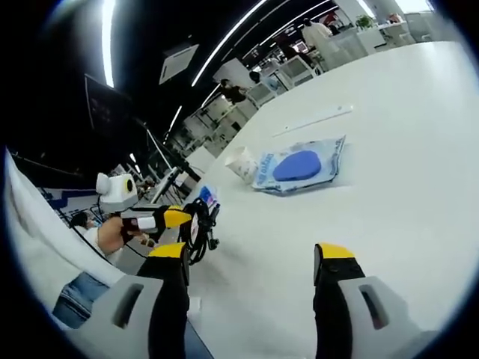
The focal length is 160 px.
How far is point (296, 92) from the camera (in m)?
0.778
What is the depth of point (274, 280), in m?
0.177
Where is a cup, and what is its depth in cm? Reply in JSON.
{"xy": [240, 161], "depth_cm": 37.4}
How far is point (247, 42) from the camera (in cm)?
416.4
